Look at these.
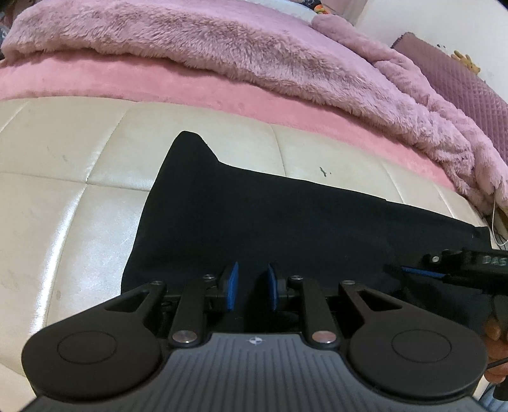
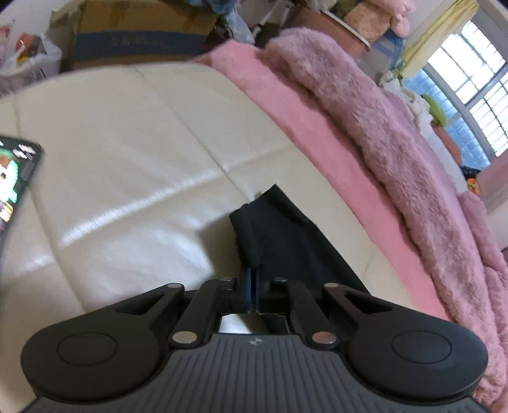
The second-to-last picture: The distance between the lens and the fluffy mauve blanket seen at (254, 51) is 31 cm.
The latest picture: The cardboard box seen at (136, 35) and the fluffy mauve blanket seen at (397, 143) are 98 cm apart.
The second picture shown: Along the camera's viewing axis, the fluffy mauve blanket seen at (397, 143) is 34 cm out.
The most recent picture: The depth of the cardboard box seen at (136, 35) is 66 cm.
